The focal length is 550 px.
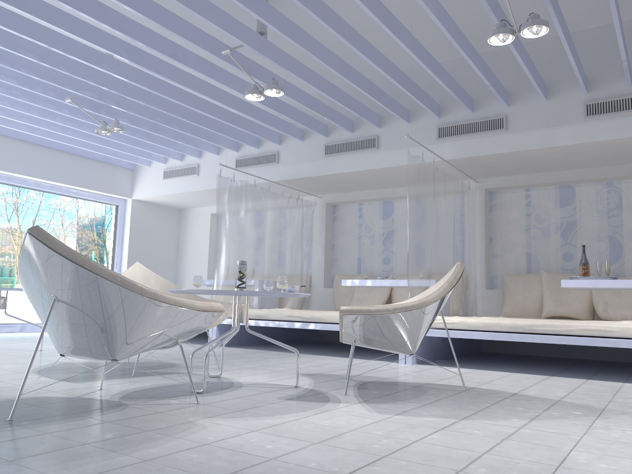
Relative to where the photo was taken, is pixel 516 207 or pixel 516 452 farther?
pixel 516 207

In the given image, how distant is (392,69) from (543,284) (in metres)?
2.79

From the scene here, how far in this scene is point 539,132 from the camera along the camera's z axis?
518 cm

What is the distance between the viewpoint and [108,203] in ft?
27.0

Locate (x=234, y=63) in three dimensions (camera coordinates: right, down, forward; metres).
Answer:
(-0.69, -1.47, 4.65)

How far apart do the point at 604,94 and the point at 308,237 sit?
3883 mm

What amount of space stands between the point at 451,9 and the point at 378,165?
183cm

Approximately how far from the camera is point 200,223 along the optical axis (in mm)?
8933

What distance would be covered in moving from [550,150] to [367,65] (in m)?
2.12

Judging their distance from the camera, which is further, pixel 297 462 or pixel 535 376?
pixel 535 376

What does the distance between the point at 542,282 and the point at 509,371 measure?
6.10 feet

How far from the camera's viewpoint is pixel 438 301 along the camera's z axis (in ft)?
9.68

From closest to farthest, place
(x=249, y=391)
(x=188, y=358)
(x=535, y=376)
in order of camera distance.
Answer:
(x=249, y=391) < (x=535, y=376) < (x=188, y=358)

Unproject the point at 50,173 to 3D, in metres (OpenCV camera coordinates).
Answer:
(-3.55, -0.85, 7.31)

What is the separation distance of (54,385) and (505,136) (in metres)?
4.43

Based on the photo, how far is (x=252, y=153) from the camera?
7144 millimetres

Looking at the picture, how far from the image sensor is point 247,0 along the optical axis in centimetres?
372

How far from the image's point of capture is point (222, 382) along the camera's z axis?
3221 millimetres

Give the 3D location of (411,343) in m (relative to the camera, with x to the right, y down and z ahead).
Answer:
(0.53, 0.58, 3.00)

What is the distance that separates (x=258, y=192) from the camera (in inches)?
258

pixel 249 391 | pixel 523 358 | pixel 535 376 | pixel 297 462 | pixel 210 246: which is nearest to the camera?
pixel 297 462

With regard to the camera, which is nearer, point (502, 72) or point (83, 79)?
point (83, 79)

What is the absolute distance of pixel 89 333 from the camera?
229cm
